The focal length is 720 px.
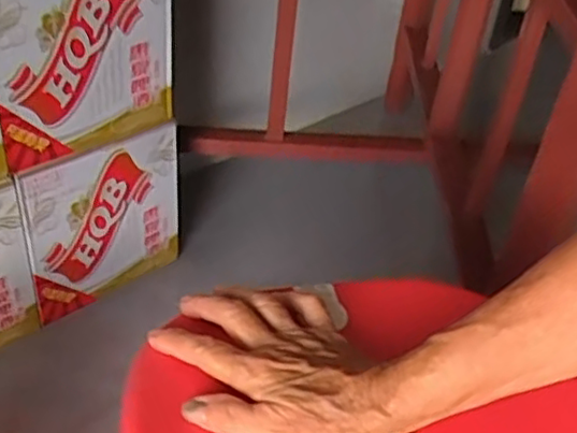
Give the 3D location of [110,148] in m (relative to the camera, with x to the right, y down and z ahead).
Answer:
(-0.275, -0.102, 1.107)

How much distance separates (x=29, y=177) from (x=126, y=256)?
26.7 cm

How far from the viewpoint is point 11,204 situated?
1.01 meters

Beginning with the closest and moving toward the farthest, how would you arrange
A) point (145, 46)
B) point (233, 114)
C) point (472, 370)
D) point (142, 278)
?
point (472, 370) < point (145, 46) < point (142, 278) < point (233, 114)

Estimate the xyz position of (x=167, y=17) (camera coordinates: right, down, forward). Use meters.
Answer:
(-0.185, -0.293, 1.112)

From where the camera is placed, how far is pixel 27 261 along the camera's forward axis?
107.8 cm

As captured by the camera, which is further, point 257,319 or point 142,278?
point 142,278

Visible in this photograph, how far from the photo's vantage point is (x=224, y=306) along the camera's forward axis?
431mm

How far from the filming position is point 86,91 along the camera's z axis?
1.04 m

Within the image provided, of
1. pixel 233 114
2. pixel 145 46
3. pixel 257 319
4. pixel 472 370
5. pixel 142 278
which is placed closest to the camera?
pixel 472 370

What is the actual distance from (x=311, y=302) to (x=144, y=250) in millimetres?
863

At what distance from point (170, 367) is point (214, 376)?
0.03 metres

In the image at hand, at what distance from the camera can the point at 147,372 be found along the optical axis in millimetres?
424

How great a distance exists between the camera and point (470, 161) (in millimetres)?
1391

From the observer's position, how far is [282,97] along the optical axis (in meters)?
1.35

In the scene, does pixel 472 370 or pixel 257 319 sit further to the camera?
pixel 257 319

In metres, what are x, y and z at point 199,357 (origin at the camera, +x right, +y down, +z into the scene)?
(-0.052, 0.081, 0.409)

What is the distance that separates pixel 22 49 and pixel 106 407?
637 mm

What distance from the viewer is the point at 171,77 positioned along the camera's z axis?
1.17 metres

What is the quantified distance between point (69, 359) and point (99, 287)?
13.3 centimetres

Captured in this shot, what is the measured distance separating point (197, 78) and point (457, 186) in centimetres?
51.4

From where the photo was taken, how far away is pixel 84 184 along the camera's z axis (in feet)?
3.60

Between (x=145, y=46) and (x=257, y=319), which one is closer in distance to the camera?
(x=257, y=319)
